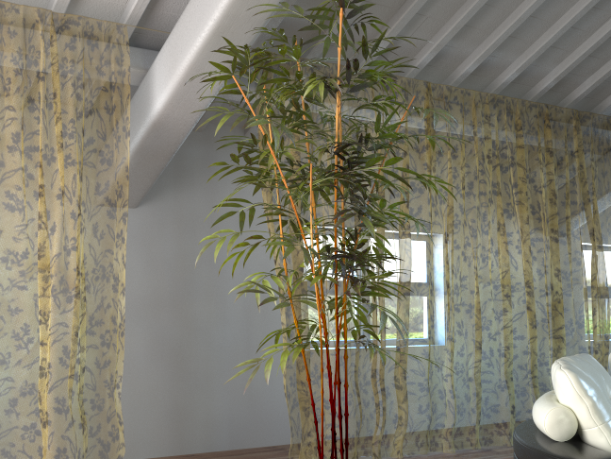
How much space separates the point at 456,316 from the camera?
983cm

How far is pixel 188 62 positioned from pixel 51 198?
651cm

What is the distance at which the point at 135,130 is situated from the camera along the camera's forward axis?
4.89 m

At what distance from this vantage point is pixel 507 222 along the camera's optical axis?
10942 millimetres

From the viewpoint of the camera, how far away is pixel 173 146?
503cm

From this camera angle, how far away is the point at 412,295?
10.2 metres

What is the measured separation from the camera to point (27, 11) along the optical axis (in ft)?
34.6

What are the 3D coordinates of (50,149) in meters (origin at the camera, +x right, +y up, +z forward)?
(-3.26, 1.02, 10.50)

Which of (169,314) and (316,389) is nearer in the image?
(169,314)

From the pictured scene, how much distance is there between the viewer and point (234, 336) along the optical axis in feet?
19.3

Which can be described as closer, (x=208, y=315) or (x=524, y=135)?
(x=208, y=315)

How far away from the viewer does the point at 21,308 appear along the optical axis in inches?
402

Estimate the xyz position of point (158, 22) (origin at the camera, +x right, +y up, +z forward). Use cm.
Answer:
(-87, 122, 489)

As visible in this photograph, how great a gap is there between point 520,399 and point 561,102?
15.4ft

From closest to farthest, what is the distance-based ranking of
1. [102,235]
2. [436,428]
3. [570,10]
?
[570,10] → [436,428] → [102,235]

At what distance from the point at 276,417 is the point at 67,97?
6187 millimetres

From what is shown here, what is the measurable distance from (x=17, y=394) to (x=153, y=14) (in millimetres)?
6707

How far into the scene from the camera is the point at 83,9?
4634 mm

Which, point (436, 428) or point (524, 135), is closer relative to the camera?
point (436, 428)

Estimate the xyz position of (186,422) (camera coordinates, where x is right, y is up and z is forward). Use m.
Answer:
(-0.81, -1.31, 5.62)

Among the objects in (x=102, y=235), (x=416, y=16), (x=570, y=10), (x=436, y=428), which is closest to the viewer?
(x=416, y=16)

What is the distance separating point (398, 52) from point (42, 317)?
11806mm

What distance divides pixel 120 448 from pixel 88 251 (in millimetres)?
2817
